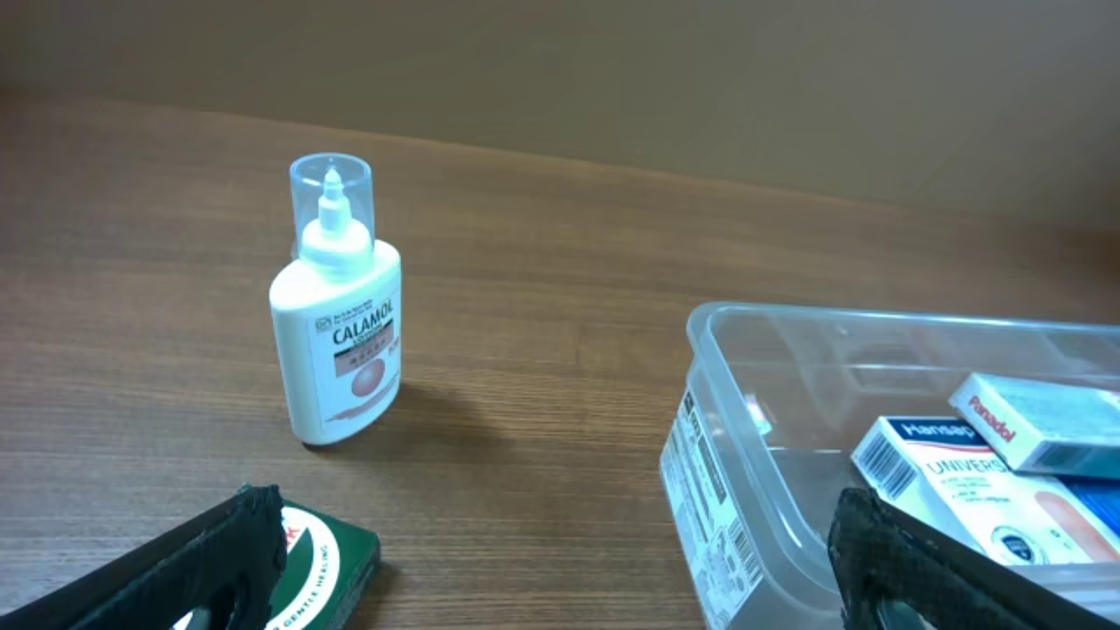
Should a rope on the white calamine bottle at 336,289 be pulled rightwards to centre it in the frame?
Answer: Yes.
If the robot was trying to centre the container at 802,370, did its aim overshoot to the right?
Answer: No.
